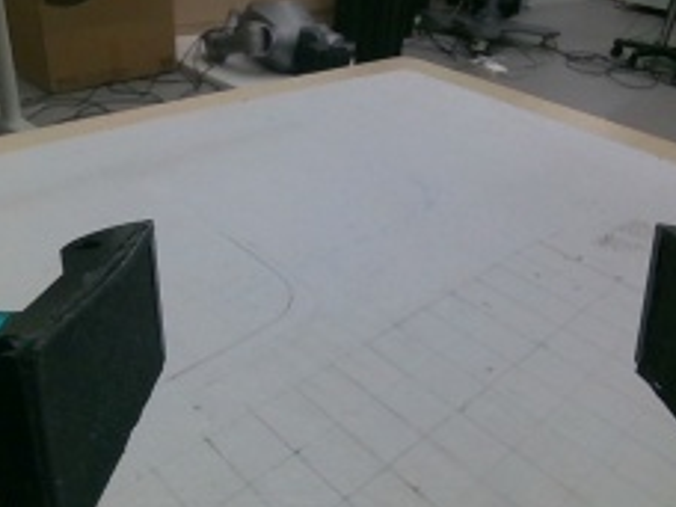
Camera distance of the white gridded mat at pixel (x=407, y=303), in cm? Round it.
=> Roughly 29 cm from the viewpoint.
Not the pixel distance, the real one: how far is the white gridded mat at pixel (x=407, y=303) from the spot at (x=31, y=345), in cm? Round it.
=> That's roughly 24 cm.
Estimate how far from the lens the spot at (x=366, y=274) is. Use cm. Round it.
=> It's about 31 cm away.
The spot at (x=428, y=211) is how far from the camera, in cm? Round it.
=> 37 cm or so.
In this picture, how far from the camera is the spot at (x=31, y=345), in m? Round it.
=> Estimated at 0.06 m.
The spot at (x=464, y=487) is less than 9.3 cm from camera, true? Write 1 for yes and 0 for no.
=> 0
